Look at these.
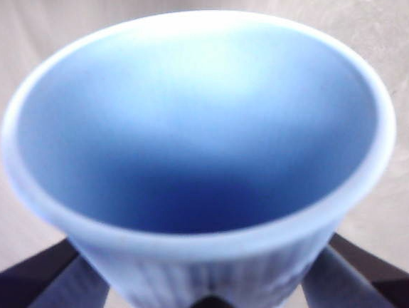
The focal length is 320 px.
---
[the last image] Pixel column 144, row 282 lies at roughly six centimetres from the camera.
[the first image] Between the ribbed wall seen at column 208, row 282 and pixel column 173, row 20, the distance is eight centimetres.
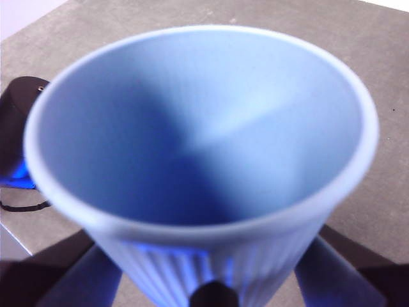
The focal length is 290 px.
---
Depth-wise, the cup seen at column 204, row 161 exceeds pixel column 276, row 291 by eight centimetres.
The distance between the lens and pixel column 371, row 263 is seven centimetres.
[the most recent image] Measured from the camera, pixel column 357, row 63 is fifty-four centimetres away.
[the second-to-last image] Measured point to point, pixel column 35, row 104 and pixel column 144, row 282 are five centimetres apart.
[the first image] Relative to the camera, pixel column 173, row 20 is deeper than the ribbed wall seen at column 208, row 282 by four centimetres.
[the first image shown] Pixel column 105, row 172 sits eleven centimetres from the camera.
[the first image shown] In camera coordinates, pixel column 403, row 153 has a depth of thirty-nine centimetres.
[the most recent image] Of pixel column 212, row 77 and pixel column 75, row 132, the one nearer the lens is pixel column 75, row 132.
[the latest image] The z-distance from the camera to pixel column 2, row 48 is sixty-five centimetres.
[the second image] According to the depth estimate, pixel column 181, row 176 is thirteen centimetres from the camera.
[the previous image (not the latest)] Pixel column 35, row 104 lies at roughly eight centimetres from the camera.
